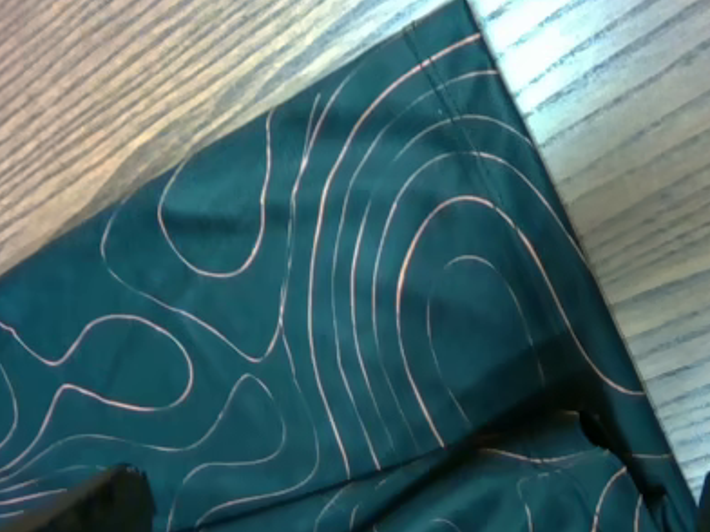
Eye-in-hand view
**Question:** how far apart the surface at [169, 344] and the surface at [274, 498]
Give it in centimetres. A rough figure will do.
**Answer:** 7

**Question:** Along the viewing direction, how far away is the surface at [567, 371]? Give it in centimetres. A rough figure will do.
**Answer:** 19

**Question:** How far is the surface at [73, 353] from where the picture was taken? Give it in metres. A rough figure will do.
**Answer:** 0.26

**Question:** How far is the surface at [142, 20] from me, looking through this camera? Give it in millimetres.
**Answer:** 210

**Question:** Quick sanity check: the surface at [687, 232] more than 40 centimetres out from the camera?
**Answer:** no

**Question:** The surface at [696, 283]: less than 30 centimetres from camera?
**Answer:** yes

